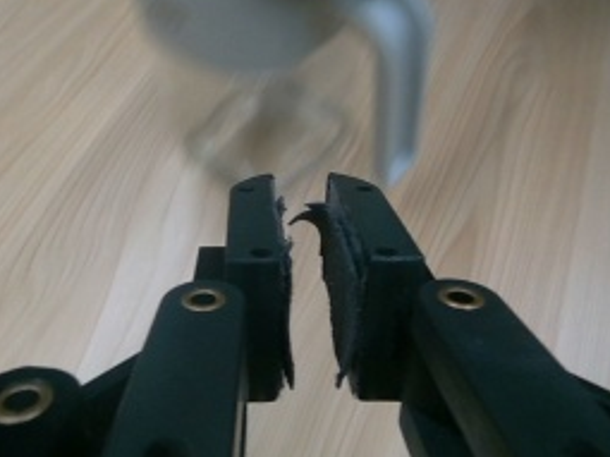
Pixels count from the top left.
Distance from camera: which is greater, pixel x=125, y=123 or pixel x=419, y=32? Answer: pixel x=125, y=123
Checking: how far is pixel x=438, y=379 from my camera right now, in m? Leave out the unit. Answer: 0.070
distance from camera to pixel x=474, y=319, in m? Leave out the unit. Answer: 0.073
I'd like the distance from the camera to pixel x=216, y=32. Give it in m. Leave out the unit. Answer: 0.153
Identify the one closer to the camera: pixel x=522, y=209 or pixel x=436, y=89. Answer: pixel x=522, y=209
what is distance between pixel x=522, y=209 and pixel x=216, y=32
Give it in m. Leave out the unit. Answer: 0.145
